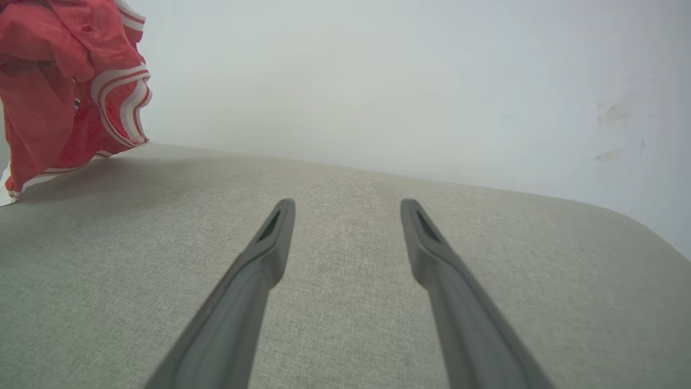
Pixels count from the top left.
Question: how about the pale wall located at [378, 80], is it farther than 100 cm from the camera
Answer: no

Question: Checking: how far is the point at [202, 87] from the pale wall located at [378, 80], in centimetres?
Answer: approx. 42.1 cm

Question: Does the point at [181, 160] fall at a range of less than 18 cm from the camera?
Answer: no

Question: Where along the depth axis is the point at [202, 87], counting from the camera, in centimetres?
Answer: approx. 62.4 cm

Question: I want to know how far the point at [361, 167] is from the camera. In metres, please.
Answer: approx. 0.631 m

